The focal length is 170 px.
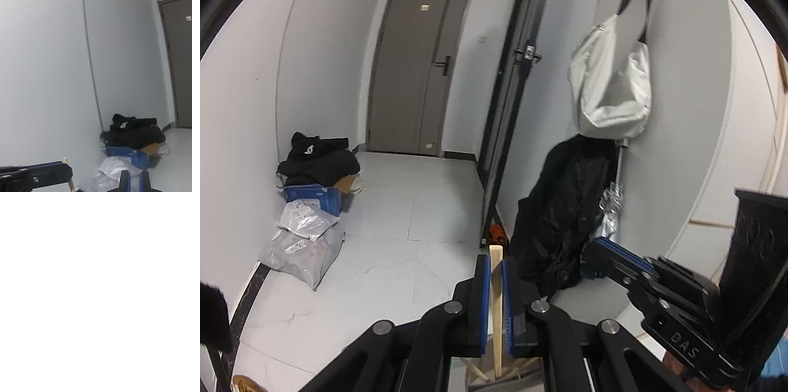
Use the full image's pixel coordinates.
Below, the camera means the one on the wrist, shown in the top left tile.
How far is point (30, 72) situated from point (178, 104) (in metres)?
2.095

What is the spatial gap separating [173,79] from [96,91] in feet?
4.791

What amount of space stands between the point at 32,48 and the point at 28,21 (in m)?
0.203

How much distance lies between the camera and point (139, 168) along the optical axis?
118.5 centimetres

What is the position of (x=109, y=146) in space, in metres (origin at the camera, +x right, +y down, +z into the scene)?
(0.103, 0.398, 1.312)

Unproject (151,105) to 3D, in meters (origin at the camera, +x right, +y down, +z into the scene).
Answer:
(0.695, 0.116, 2.051)

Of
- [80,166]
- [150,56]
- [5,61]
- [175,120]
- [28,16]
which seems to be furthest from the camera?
[175,120]

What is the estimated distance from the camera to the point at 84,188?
113.6 centimetres

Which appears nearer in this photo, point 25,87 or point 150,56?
point 25,87

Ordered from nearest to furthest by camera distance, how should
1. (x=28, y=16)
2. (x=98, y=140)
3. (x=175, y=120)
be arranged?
(x=28, y=16) → (x=98, y=140) → (x=175, y=120)

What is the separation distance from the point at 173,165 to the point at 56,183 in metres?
1.480

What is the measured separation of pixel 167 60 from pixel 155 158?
1.481 meters

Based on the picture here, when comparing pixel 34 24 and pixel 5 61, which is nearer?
pixel 5 61

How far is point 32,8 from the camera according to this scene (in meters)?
1.047

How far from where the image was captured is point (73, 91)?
1.256 metres

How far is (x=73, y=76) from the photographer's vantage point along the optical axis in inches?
50.00

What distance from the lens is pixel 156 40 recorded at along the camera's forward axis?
89.50 inches

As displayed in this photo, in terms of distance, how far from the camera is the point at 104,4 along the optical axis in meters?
1.575

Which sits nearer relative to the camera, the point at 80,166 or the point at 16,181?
the point at 16,181

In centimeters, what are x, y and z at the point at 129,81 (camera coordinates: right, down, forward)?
(33.9, -15.0, 175.2)

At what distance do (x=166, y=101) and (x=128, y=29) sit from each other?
1.228 m

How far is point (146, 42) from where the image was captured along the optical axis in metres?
2.083

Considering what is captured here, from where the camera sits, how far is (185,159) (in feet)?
4.504
